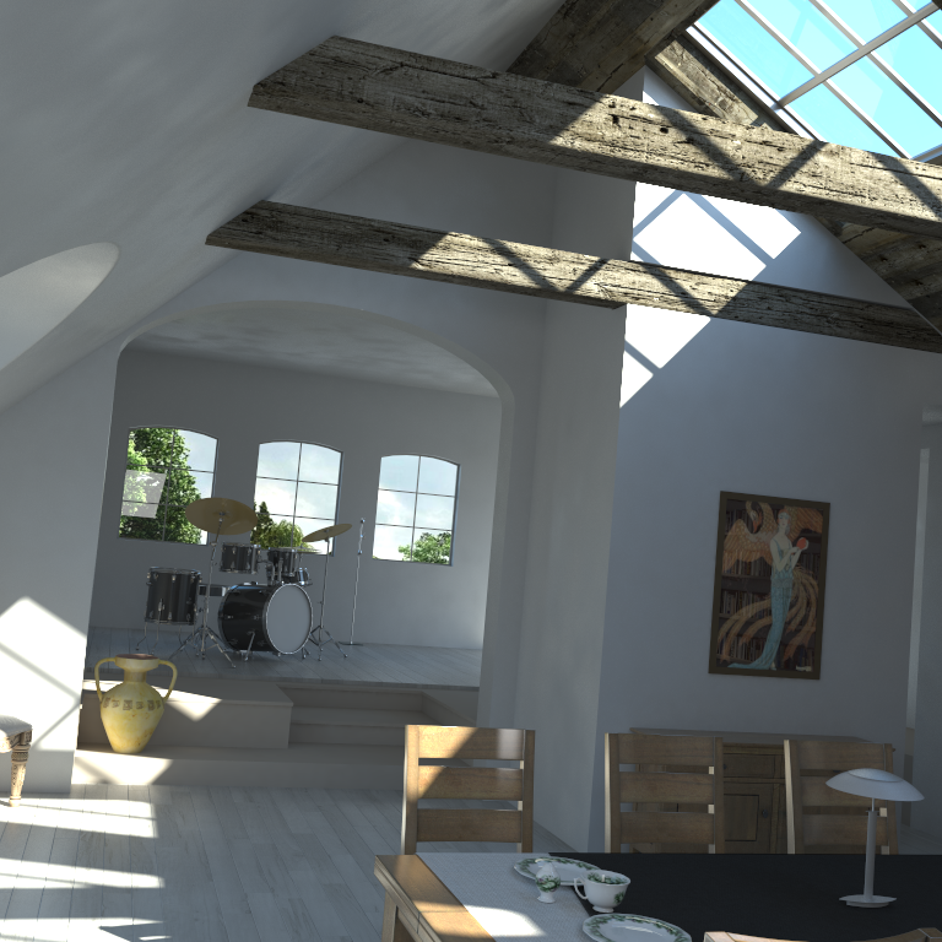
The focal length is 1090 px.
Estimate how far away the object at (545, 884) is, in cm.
276.5
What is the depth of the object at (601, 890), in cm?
272.2
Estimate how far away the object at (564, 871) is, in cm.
298.1
